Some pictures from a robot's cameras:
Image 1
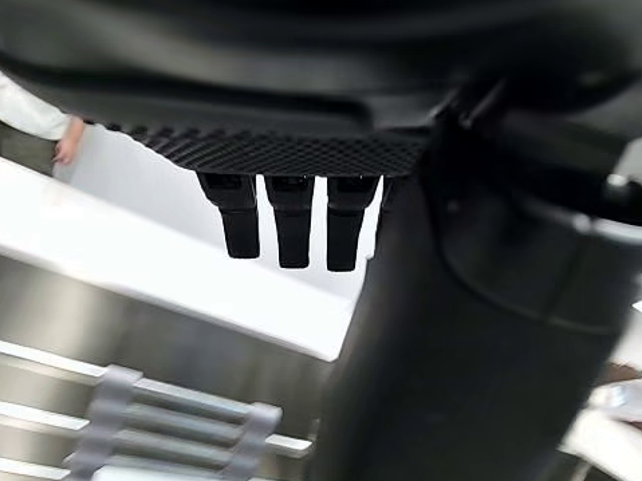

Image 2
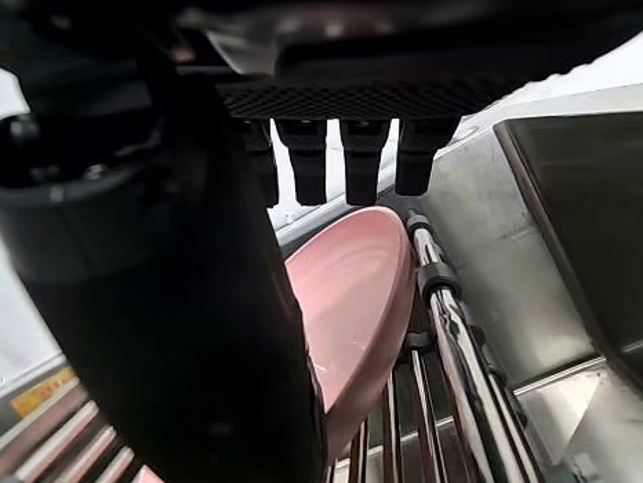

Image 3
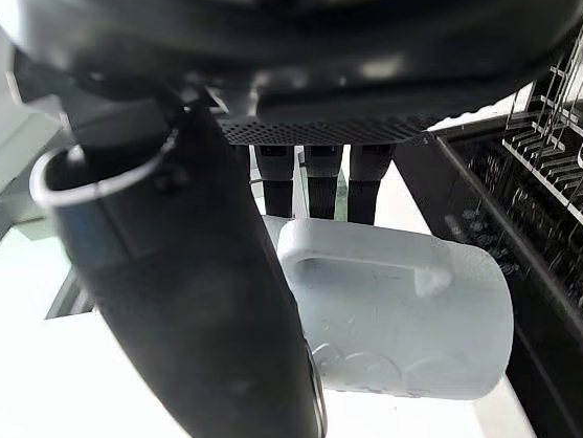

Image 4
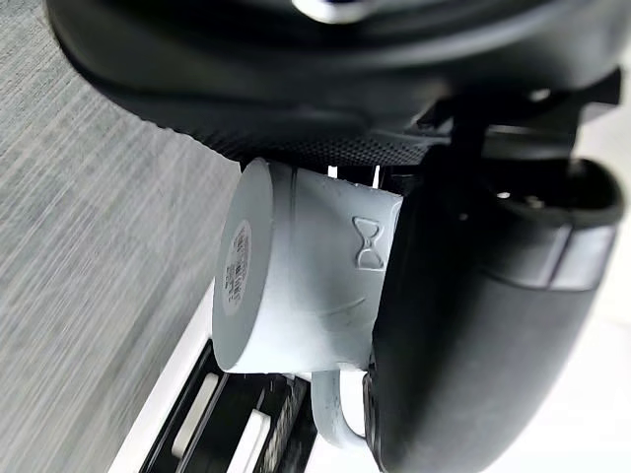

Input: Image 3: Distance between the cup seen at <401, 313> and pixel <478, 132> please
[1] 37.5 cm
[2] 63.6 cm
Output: [2]
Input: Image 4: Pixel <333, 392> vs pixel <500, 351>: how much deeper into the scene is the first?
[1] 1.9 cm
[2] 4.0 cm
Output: [2]
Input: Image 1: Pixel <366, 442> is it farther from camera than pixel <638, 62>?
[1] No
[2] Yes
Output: [2]
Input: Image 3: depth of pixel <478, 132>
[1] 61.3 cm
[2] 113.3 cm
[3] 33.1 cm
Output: [1]
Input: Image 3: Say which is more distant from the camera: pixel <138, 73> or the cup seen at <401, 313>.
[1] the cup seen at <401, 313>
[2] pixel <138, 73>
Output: [1]
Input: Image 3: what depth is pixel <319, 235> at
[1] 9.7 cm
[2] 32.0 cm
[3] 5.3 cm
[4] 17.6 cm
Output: [1]
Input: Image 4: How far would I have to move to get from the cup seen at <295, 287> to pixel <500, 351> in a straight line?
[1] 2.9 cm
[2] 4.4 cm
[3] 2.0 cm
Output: [2]
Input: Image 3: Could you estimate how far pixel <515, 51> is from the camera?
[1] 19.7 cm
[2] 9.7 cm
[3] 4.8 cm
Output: [3]
